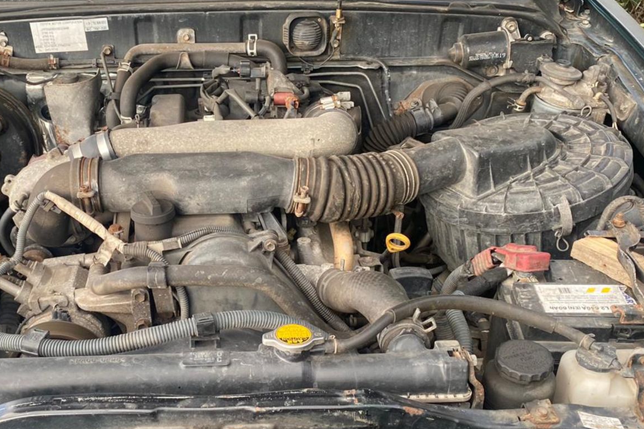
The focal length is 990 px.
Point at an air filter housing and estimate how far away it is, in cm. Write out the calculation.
Position in the image: (527, 185)
Endpoints: (427, 221), (629, 146)
Apparent size = √((629 - 427)² + (221 - 146)²) = 215 px
Actual size ≈ 29.0 cm
Distance from the camera = focal length × actual size / apparent size = 990 × 29.0 / 215 = 133.5 cm
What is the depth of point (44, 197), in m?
1.273
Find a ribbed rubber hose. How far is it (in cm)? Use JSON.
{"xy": [115, 340], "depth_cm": 109.5}
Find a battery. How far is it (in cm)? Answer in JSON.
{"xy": [608, 326], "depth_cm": 114.2}
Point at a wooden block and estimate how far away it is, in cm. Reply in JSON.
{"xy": [613, 268], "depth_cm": 120.4}
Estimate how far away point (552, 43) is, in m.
1.595
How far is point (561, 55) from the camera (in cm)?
161.6
